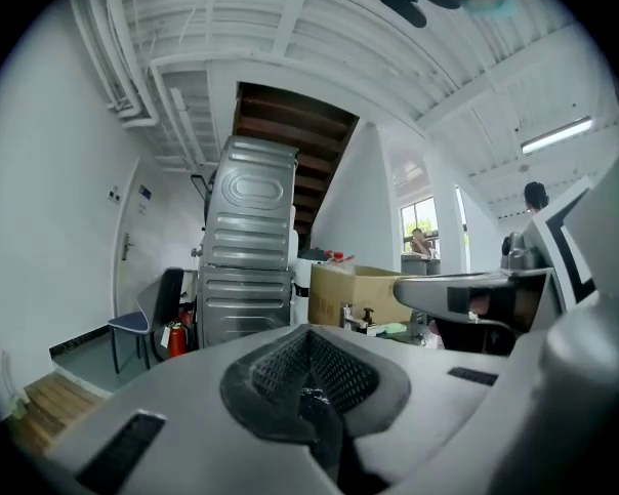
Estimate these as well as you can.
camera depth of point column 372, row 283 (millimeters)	730
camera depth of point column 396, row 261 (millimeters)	1129
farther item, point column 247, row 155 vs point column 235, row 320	point column 247, row 155
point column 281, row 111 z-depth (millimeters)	1247
